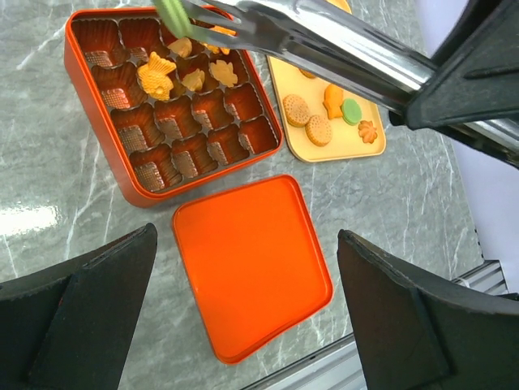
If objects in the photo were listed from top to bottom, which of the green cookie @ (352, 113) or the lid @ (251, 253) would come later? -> The lid.
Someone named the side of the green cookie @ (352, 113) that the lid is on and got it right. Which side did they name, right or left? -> Left.
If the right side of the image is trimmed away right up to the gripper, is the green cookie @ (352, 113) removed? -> Yes.
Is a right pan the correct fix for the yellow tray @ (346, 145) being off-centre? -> Yes.
